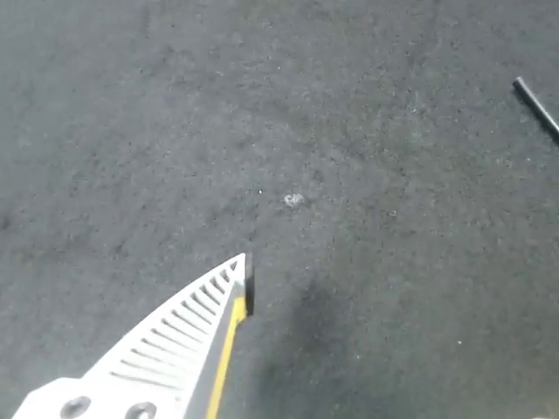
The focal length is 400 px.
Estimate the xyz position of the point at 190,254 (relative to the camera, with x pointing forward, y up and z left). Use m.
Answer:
(0.161, -0.020, 0.032)

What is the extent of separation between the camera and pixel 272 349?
0.14 m

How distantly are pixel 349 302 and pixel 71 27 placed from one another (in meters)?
0.21

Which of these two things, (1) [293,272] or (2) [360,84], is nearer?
(1) [293,272]

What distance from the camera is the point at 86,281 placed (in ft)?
0.52

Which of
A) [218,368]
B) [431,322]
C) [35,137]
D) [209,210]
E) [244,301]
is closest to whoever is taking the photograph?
[218,368]

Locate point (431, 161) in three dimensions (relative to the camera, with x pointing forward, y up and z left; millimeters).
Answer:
(176, 19, -71)

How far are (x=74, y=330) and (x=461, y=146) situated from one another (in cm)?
17.8

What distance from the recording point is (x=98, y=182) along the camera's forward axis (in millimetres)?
179

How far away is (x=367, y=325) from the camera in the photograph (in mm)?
146

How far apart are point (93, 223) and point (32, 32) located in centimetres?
13.2

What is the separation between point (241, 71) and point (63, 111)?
0.298ft

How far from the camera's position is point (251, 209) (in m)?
0.17

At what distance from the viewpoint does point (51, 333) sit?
150 mm

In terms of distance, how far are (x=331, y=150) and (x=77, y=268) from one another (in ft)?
0.39

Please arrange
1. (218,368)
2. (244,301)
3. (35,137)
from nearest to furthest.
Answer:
(218,368) < (244,301) < (35,137)

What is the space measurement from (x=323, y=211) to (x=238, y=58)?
0.10m

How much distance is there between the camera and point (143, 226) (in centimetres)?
16.8

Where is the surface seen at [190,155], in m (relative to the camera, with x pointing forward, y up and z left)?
(0.183, 0.023, 0.037)

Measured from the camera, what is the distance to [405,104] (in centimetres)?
19.1

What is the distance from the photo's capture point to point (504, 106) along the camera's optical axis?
188 millimetres

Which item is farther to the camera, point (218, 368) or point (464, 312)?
point (464, 312)

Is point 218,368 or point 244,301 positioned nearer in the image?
point 218,368
